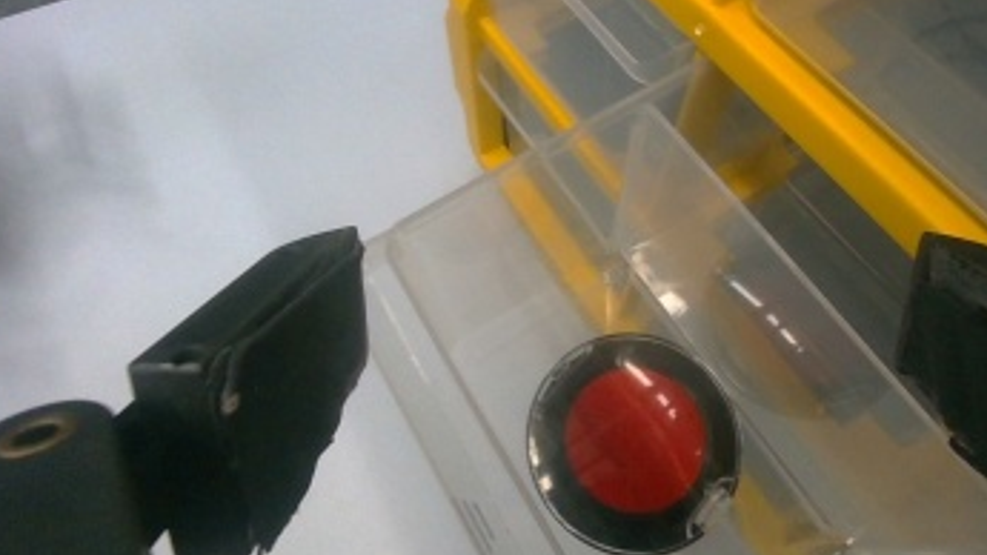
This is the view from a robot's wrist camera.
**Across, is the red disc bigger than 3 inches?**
No.

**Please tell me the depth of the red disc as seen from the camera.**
About 7.1 inches.

